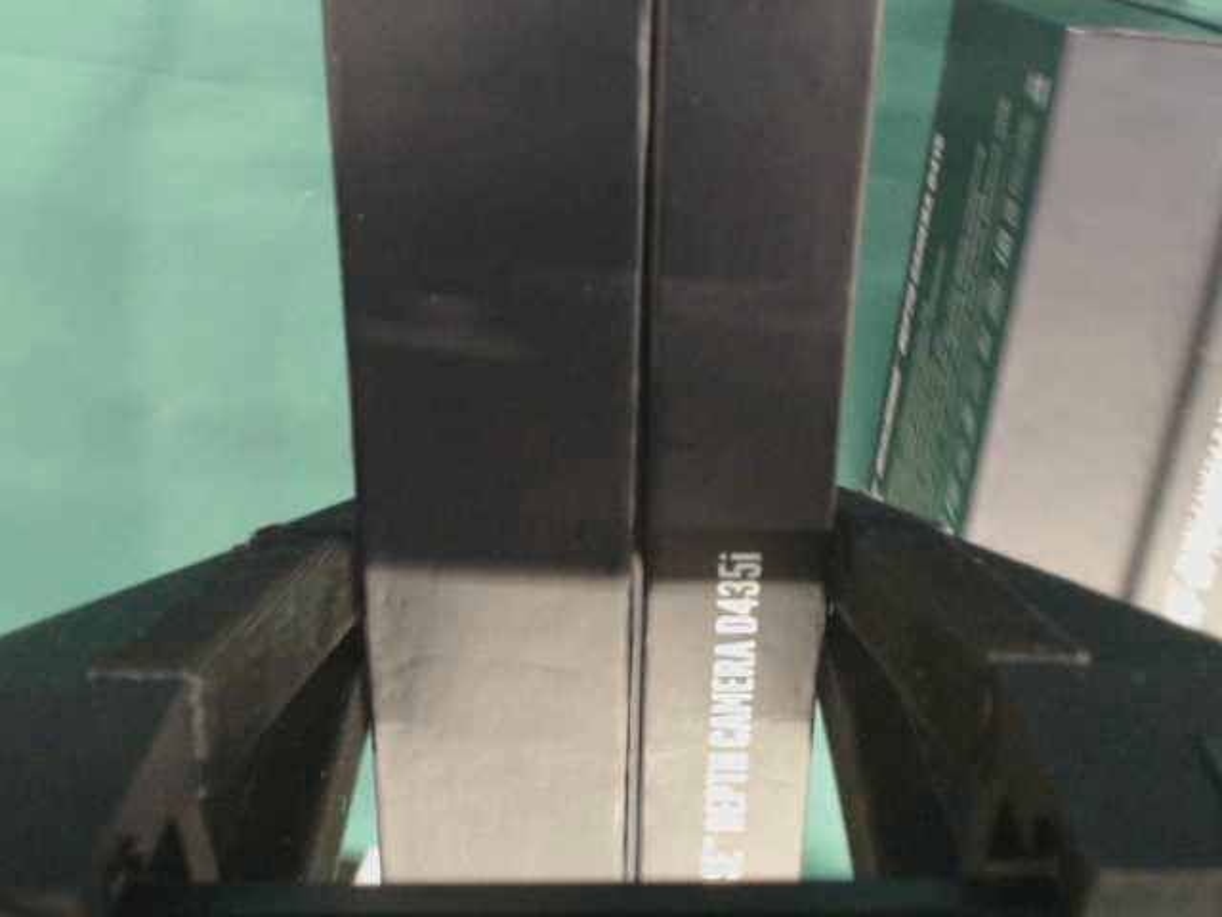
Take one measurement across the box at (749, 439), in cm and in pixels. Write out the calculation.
Real span ≈ 1.9 cm
Opposite edges: (645, 435), (836, 443)
Span in pixels = √((836 - 645)² + (443 - 435)²) = 191 px
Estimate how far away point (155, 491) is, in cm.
33.2
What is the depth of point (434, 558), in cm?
13.1
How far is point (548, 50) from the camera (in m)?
0.109
